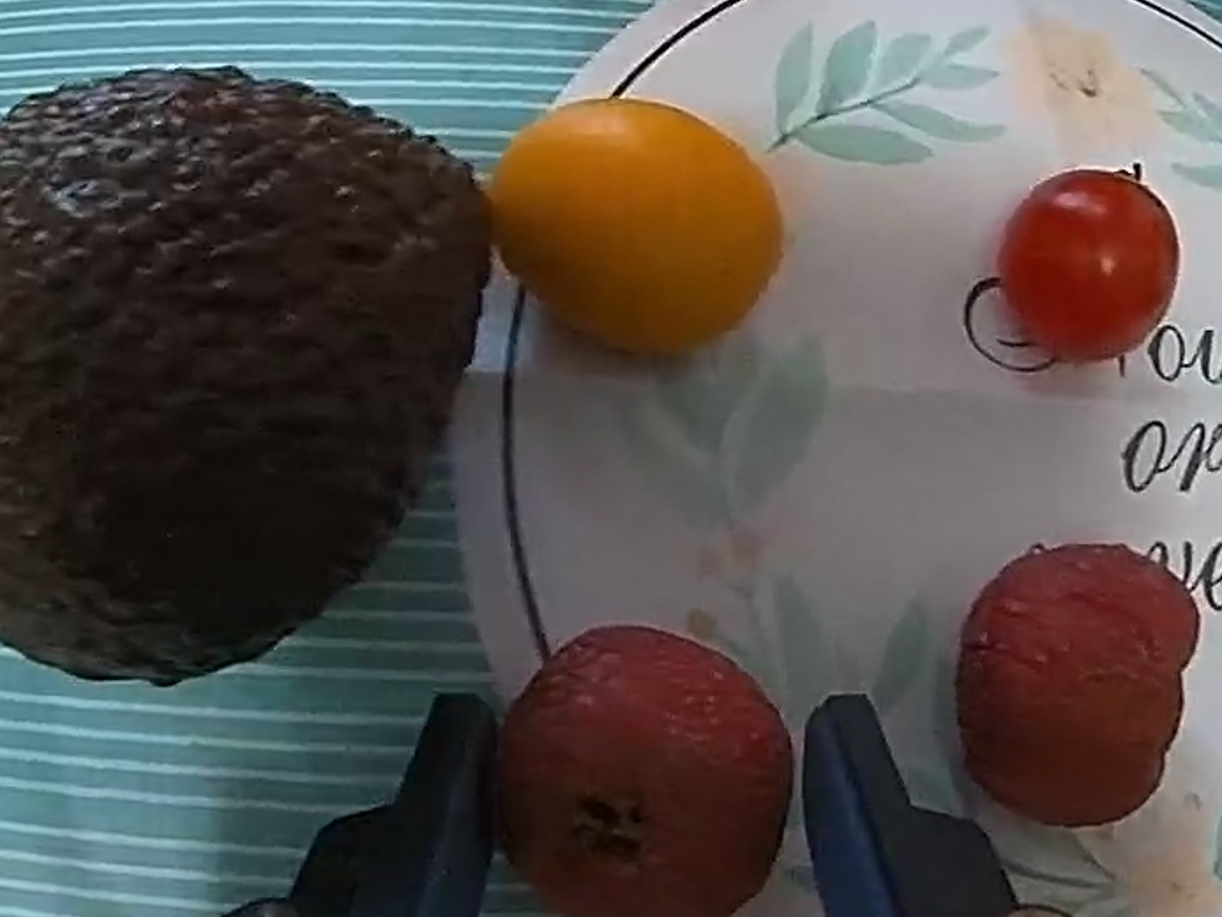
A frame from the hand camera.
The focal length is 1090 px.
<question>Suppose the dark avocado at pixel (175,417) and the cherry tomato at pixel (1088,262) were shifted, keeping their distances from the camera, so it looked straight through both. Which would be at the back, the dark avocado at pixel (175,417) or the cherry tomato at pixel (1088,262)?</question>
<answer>the cherry tomato</answer>
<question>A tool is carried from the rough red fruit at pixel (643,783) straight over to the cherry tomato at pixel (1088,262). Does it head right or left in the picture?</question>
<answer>right</answer>
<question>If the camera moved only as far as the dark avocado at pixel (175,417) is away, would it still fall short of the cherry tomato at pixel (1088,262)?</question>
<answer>yes</answer>
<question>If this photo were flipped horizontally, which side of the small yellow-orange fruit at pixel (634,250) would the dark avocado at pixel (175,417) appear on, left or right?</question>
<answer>right</answer>
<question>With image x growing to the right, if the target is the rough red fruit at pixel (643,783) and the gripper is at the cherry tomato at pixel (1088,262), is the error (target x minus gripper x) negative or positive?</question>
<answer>negative</answer>
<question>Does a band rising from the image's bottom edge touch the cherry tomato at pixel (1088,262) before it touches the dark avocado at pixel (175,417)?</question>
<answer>no</answer>
